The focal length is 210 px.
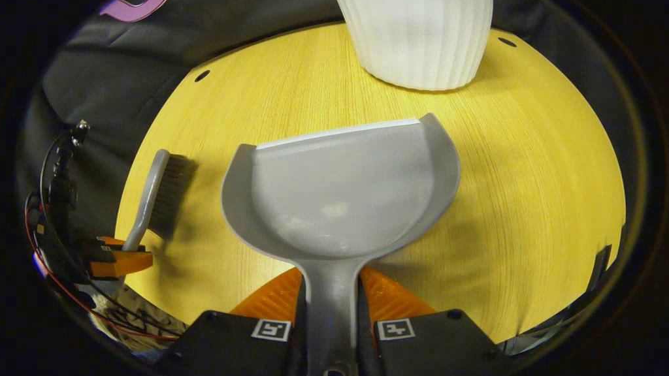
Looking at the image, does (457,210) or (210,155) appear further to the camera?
(210,155)

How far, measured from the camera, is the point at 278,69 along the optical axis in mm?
318

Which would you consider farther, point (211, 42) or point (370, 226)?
point (211, 42)

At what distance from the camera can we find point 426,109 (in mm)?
222

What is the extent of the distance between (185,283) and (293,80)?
15.08 inches

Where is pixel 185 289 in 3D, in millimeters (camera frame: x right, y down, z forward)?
(-201, 159, 197)

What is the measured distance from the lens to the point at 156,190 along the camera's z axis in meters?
0.21

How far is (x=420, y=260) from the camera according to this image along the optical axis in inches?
6.42

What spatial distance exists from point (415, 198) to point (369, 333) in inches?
5.07

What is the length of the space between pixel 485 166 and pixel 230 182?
256 mm

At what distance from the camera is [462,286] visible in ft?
0.47

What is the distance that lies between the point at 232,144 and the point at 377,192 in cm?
21.6

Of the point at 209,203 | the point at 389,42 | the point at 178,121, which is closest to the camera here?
the point at 389,42

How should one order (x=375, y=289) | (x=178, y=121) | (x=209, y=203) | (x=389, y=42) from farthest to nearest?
(x=178, y=121), (x=209, y=203), (x=389, y=42), (x=375, y=289)

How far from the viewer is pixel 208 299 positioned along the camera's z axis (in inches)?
7.34

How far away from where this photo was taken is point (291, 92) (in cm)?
28.2

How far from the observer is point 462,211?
170 mm

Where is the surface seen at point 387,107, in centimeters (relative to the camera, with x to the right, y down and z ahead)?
(6.6, -11.3, 23.5)

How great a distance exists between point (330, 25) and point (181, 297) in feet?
2.25

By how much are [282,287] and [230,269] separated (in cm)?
12.9

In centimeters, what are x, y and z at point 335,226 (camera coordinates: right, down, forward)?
(0.1, 3.7, 17.5)

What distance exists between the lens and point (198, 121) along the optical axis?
0.31 m

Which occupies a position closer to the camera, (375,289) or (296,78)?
(375,289)
